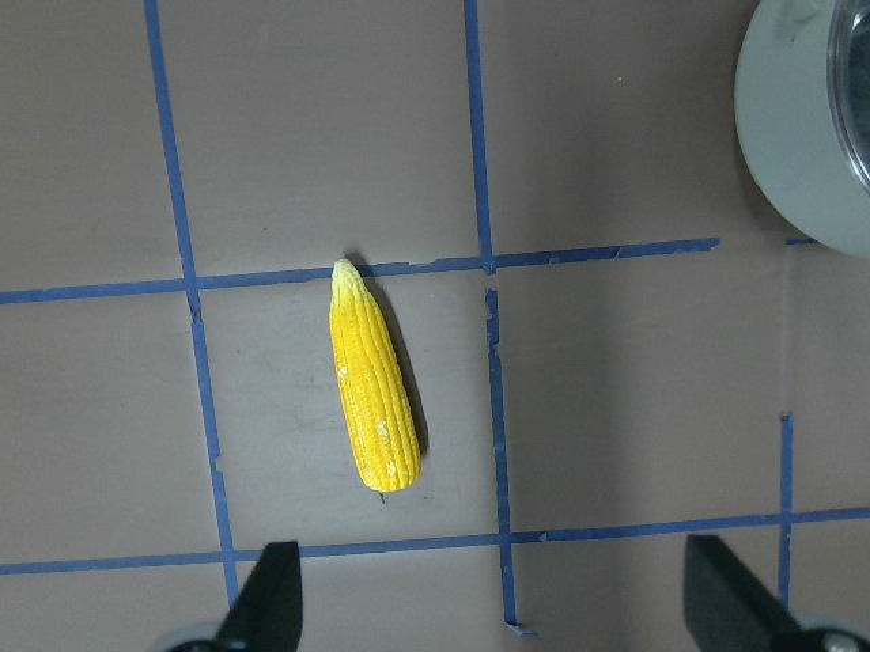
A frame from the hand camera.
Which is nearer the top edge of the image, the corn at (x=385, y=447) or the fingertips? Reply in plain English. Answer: The corn at (x=385, y=447) is closer to the top edge than the fingertips.
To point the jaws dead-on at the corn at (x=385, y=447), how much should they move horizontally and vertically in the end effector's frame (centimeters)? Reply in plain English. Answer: It's 5.5 centimetres left and 7.4 centimetres down in the gripper's frame.
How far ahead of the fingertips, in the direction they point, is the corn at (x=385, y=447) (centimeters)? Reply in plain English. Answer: 33.6 centimetres from the fingertips.
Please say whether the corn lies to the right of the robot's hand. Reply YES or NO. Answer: NO
